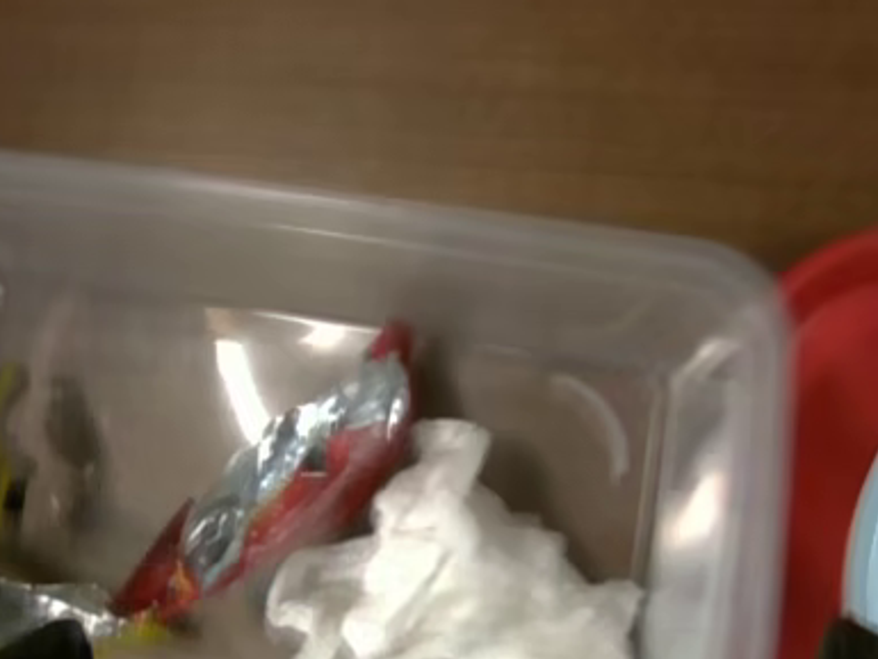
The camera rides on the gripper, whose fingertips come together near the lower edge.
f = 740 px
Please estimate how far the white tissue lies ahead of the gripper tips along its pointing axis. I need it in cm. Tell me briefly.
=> Approx. 8.8 cm.
